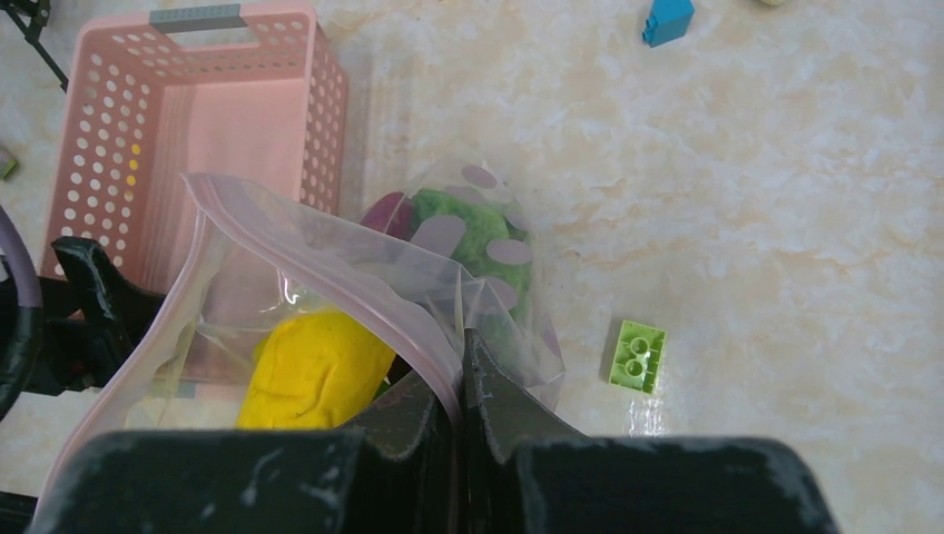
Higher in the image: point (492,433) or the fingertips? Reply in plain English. The fingertips are higher in the image.
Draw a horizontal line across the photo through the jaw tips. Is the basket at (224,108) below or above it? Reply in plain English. The basket at (224,108) appears above the jaw tips in the photo.
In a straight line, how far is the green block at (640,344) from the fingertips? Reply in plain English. About 23.9 cm.
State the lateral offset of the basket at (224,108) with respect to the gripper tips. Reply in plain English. That's 23.1 cm left.
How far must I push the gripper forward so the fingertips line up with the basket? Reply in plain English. 33.0 cm or so.
